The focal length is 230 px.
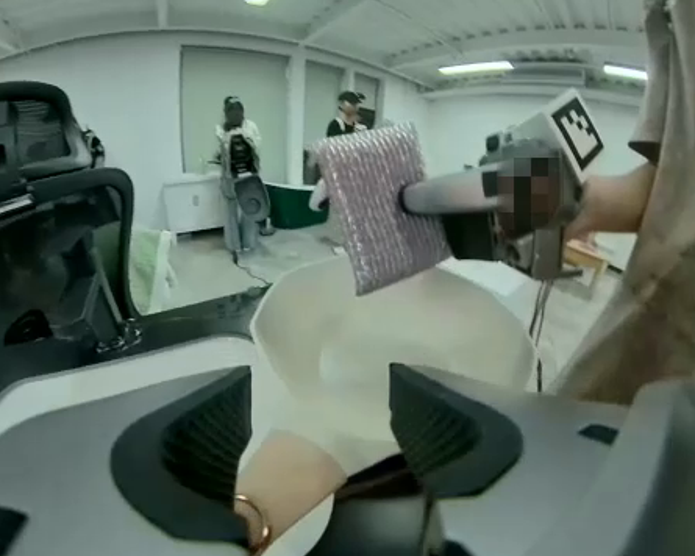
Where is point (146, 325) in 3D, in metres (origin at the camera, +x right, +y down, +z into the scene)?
(-0.327, 0.087, 0.308)

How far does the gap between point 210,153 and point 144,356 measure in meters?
3.328

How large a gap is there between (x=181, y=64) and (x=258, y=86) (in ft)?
3.606

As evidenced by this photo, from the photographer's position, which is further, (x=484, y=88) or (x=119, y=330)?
(x=484, y=88)

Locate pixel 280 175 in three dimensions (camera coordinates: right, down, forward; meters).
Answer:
(-1.062, -1.636, 3.437)

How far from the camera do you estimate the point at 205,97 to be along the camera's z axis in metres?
2.207

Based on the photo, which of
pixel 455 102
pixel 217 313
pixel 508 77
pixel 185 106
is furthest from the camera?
pixel 455 102

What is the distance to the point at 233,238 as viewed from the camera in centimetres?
219.6

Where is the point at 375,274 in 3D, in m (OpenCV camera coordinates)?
(0.023, -0.003, 0.191)

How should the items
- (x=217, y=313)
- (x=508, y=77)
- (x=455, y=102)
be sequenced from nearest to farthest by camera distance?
(x=217, y=313) → (x=508, y=77) → (x=455, y=102)

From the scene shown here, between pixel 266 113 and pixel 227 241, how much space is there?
83.24 inches

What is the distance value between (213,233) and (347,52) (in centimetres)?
346.7

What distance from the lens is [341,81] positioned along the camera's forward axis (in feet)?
10.592

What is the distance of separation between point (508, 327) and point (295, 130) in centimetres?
380.9

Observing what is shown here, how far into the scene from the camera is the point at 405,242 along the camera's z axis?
7.64 inches

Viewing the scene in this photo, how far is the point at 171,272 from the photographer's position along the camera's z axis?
822mm

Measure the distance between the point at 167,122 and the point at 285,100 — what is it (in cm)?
172.9

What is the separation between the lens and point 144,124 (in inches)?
72.70

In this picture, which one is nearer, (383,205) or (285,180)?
(383,205)

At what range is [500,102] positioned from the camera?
3270mm

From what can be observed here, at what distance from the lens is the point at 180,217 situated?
2.265m

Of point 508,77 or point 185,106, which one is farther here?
point 508,77

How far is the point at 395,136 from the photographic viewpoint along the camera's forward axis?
170 millimetres
